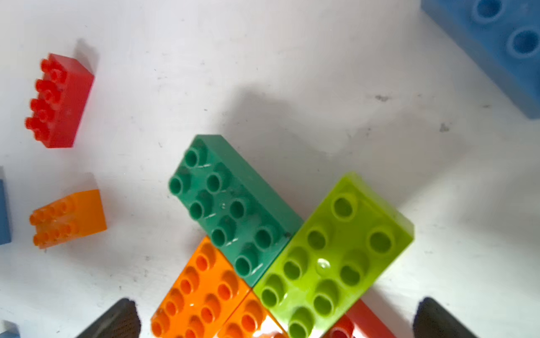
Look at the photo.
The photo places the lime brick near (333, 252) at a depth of 10.9 cm.
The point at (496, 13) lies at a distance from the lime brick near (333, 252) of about 9.8 cm.
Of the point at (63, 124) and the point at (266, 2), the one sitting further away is the point at (63, 124).
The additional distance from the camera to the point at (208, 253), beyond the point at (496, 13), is 4.1 cm.
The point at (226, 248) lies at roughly 13.3 cm from the camera.
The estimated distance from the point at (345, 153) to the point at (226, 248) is 7.2 cm.
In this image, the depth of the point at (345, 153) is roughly 14.2 cm.
